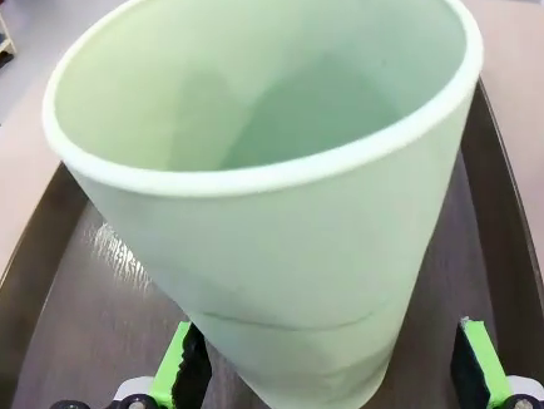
point column 489, row 131–point column 382, row 53 distance (millimetres)	182
distance camera to point column 489, row 131 (millimetres)	260
viewer distance to point column 382, row 53 (millimetres)	113
point column 349, row 351 / point column 233, row 320 distance (millimetres)	38
